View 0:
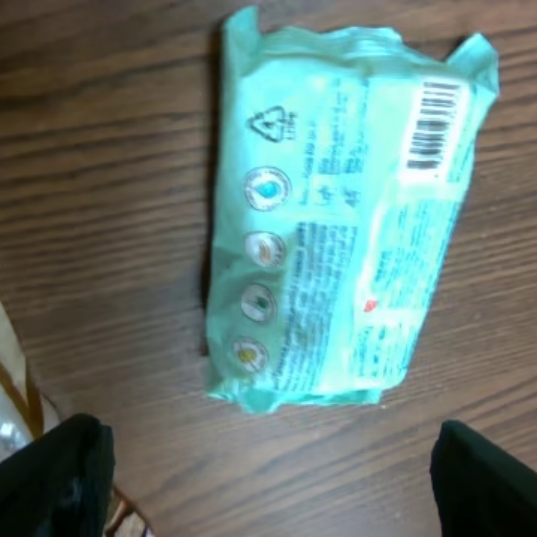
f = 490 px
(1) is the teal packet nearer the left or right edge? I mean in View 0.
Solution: right
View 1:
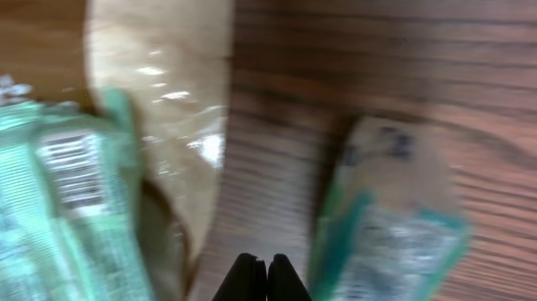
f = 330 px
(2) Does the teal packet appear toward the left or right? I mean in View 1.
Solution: right
